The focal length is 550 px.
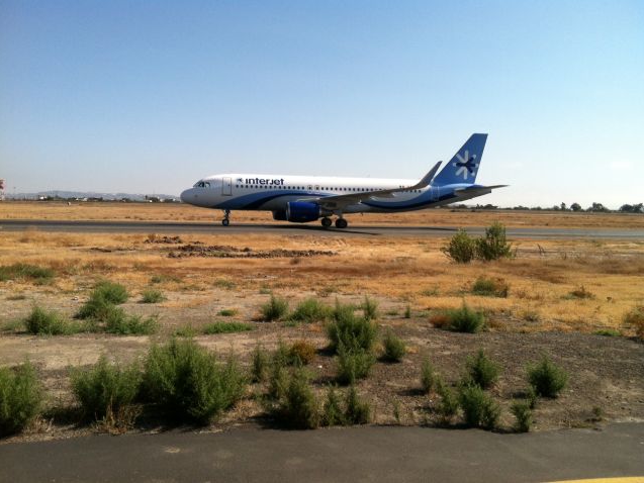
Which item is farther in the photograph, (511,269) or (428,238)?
(428,238)

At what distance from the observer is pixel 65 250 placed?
24.0 metres

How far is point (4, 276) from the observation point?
1554 cm

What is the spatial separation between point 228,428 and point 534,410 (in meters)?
3.31

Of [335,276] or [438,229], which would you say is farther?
[438,229]

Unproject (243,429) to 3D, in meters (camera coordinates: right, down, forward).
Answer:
(-0.76, 1.82, 5.28)

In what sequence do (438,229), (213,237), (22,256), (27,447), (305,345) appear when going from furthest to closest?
1. (438,229)
2. (213,237)
3. (22,256)
4. (305,345)
5. (27,447)

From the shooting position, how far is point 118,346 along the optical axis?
8.11 metres

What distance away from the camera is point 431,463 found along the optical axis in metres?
4.66

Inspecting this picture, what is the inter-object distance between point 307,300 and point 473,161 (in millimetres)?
40005

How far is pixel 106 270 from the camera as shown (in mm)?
17947

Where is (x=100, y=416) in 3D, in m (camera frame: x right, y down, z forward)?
(-2.20, 1.74, 5.43)

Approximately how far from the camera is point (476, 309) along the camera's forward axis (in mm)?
11964

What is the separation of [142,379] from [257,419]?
146 cm

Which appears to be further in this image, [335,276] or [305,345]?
[335,276]

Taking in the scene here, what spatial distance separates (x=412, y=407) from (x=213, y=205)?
120 feet

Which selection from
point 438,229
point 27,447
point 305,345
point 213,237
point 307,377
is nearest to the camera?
point 27,447

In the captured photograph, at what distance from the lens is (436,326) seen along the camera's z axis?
10244 mm

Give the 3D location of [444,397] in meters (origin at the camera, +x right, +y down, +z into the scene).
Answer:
(1.30, 1.66, 5.79)

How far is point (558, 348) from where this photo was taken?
28.6ft

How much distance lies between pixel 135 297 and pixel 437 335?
24.1 feet

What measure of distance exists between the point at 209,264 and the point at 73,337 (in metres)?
12.0

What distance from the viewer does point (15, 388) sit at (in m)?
5.19
